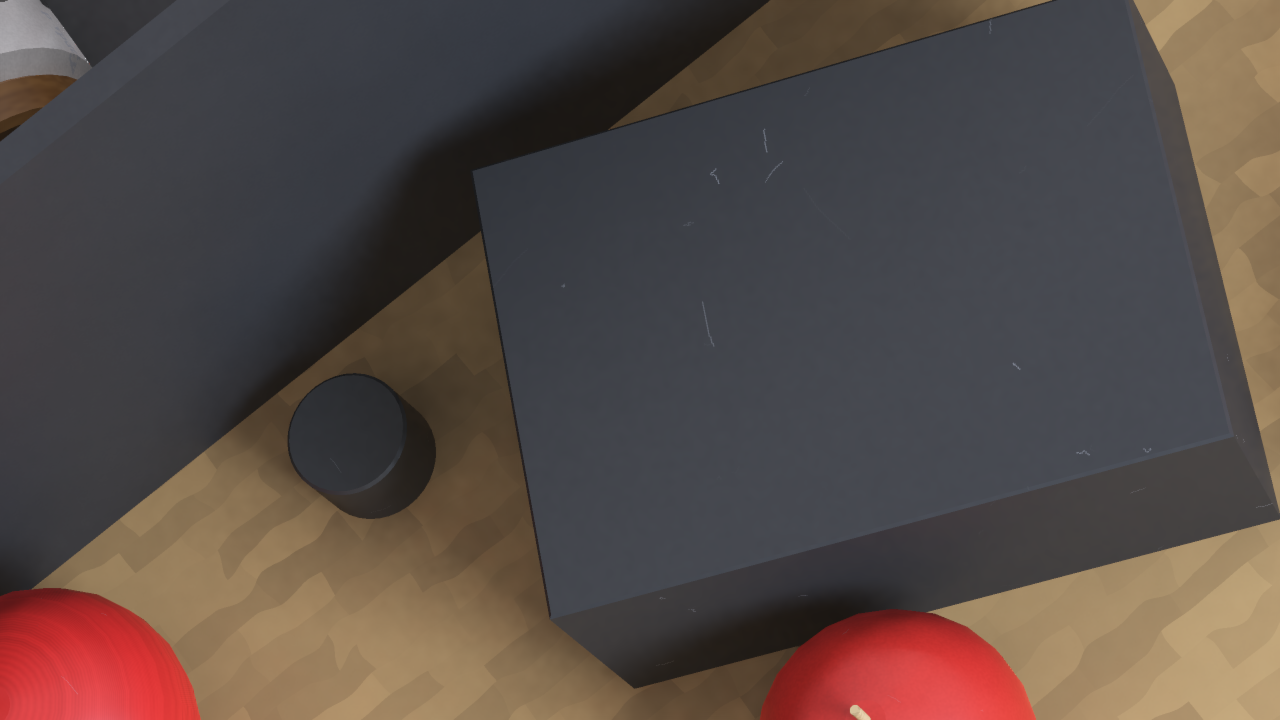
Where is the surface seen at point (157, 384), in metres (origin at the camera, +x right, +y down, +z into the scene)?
(-0.125, 0.006, 1.128)

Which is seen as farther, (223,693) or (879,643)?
(223,693)

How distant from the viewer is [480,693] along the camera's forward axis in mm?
1124

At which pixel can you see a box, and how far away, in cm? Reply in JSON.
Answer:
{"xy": [869, 342], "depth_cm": 104.4}

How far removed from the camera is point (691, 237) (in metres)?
1.067

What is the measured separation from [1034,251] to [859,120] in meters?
0.058

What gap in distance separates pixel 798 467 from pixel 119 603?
0.720ft

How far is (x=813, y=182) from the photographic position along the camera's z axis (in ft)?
3.484

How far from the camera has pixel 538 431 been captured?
106.3cm

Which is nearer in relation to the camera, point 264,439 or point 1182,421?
point 1182,421

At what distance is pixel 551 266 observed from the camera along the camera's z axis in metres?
1.076

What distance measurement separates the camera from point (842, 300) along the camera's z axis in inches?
41.34

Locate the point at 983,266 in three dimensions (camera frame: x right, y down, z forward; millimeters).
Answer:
(83, -22, 1042)

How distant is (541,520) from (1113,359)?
145 millimetres

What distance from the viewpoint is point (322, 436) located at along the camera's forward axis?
1.133m

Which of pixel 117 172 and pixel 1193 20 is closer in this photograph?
pixel 117 172

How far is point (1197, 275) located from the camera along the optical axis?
1032mm
